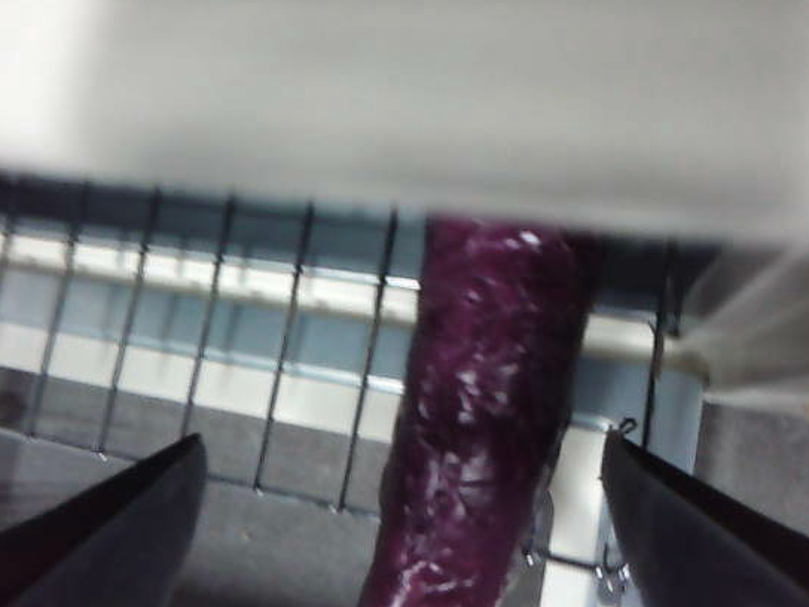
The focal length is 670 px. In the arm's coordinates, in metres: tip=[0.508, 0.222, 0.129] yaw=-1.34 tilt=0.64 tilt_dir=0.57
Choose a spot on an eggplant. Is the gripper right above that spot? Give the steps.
Eggplant: pixel (481, 442)
Spot straight below the gripper: (411, 451)
Gap right in the picture ≈ 0.015 m
Gap up in the picture ≈ 0.001 m
Picture right, in the arm's axes = (cos(yaw), sin(yaw)) = (cos(-1.34), sin(-1.34)) = (0.229, -0.973)
Picture up, in the arm's axes = (-sin(yaw), cos(yaw)) = (0.973, 0.229)
Move = gap right × picture right + gap up × picture up = 0.015 × (0.229, -0.973) + 0.001 × (0.973, 0.229) = (0.004, -0.014) m
Goal = tip + move = (0.508, 0.222) + (0.004, -0.014) = (0.512, 0.208) m
Length of the move = √(0.004² + (-0.014)²) = 0.015 m
Lined up (within 0.02 m)? 0.015 < 0.02, so yes
